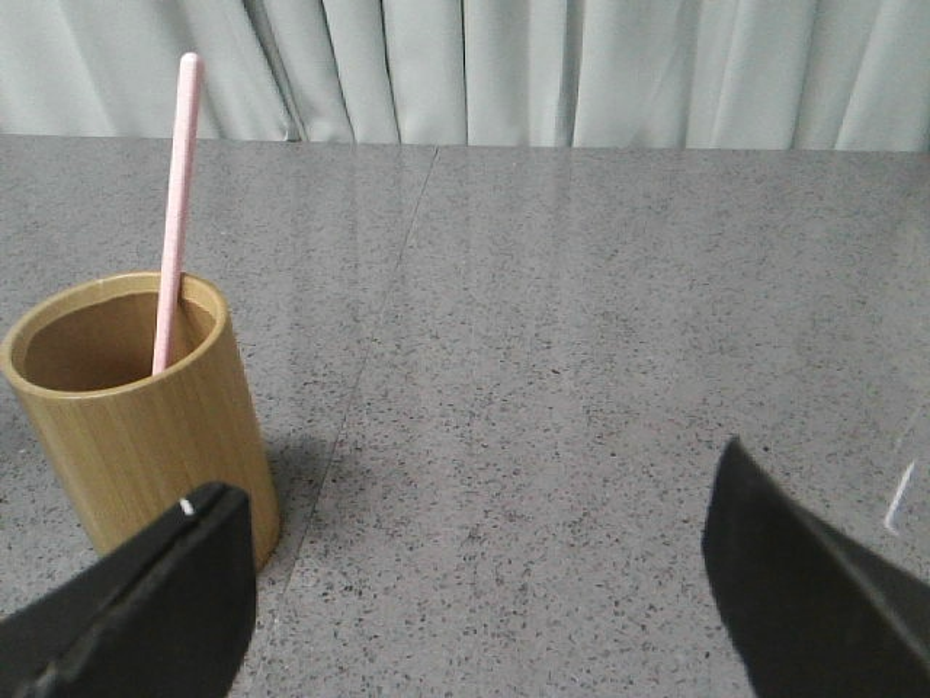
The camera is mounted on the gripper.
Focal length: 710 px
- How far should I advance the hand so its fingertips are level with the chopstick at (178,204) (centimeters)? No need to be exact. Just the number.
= 19
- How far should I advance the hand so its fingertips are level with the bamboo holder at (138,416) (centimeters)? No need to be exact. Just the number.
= 13
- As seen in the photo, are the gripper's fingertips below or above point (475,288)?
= below
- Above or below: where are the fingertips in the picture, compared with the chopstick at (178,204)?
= below
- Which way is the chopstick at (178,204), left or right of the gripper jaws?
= left
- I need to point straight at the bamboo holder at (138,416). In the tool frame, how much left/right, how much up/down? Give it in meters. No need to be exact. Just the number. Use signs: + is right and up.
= -0.12, -0.05
